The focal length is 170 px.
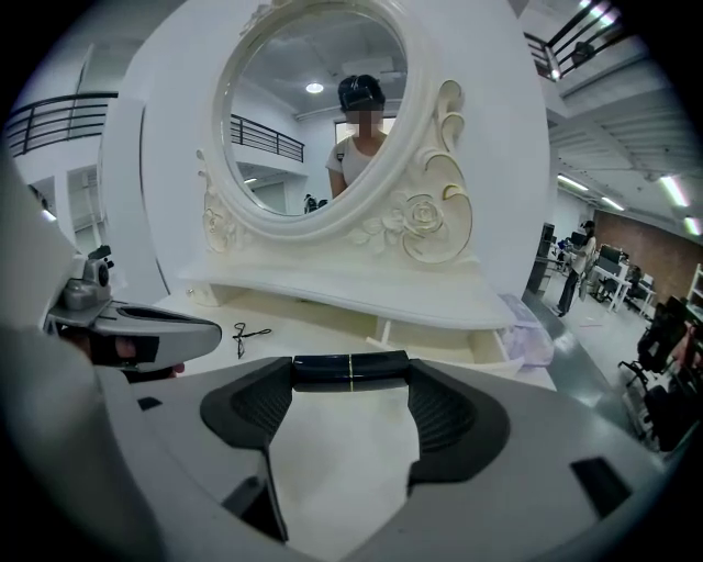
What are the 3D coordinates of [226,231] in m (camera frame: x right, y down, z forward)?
(-0.329, -0.130, 0.377)

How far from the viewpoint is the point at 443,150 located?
19.3cm

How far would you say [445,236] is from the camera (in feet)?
0.801

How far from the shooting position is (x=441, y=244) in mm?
252

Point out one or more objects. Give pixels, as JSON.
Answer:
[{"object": "gold band", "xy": [350, 369]}]

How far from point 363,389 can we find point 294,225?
0.981ft

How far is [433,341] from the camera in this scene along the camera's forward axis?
22.5 centimetres

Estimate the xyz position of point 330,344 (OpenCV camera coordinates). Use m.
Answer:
(-0.032, 0.106, 0.259)

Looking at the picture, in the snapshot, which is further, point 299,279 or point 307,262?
point 307,262

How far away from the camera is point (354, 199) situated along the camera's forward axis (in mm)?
255

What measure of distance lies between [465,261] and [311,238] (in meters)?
0.284

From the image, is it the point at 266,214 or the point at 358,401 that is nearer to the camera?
the point at 358,401

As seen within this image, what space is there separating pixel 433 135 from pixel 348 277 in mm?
265

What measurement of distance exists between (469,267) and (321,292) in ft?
0.826

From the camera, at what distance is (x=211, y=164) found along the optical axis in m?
0.301

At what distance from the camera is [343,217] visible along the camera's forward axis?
0.903ft

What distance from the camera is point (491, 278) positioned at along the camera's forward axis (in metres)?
0.271

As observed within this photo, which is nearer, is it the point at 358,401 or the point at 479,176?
the point at 358,401
